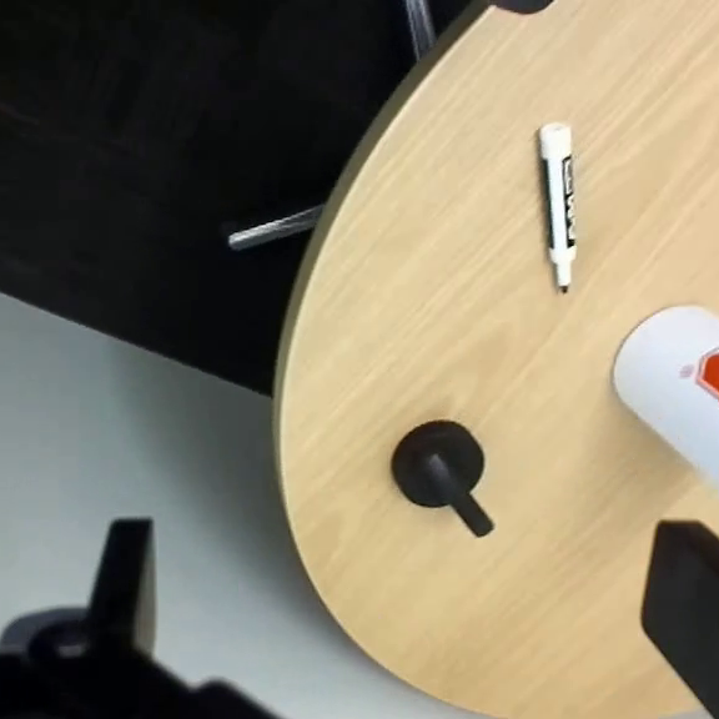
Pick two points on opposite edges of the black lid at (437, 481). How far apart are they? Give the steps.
Actual size ≈ 6.3 cm
Edge pixels: (399, 487), (482, 475)
Size in the image = sqrt((482 - 399)^2 + (487 - 475)^2) = 84 px
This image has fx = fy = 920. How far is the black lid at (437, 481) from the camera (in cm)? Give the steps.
Distance = focal length * actual size / size in the image = 920 * 6.3 / 84 = 69.0 cm
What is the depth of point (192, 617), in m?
0.82
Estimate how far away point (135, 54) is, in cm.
118.2
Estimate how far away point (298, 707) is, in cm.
79.2
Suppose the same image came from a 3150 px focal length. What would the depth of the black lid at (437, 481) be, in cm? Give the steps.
Distance = focal length * actual size / size in the image = 3150 * 6.3 / 84 = 236.2 cm
